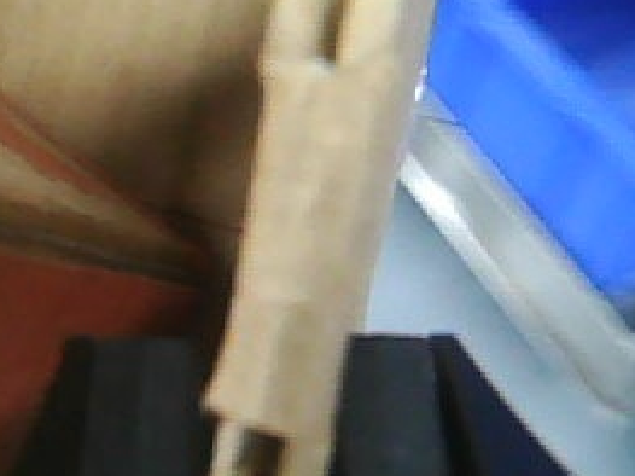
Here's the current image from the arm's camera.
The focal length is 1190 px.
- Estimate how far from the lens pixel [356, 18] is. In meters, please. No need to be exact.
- 0.10 m
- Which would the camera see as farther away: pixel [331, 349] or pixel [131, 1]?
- pixel [131, 1]
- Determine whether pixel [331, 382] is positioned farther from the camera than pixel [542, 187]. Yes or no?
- no
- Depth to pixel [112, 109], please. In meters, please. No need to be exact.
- 0.26 m
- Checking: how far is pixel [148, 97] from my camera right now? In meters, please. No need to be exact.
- 0.26 m
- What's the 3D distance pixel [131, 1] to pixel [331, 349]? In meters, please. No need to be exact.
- 0.19 m
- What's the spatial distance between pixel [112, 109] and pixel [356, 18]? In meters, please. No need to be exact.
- 0.17 m
